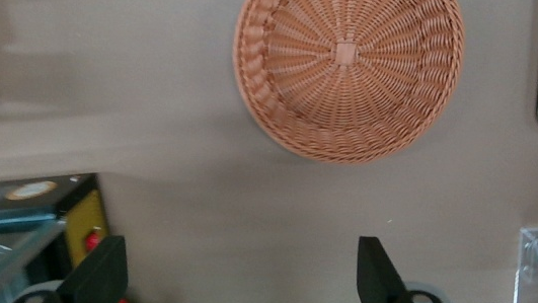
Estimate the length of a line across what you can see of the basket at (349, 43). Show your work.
Actual size ≈ 28.7 cm
Opposite edges: (235, 38), (461, 55)
Size in the image = sqrt((461 - 235)^2 + (55 - 38)^2) = 227 px
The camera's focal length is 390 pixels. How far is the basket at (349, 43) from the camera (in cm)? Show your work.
Distance from the camera = focal length * actual size / size in the image = 390 * 28.7 / 227 = 49.3 cm
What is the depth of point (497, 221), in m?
0.604
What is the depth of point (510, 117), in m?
0.568
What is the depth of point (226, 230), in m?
0.619
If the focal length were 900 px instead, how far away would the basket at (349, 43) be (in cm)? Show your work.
Distance from the camera = focal length * actual size / size in the image = 900 * 28.7 / 227 = 113.8 cm
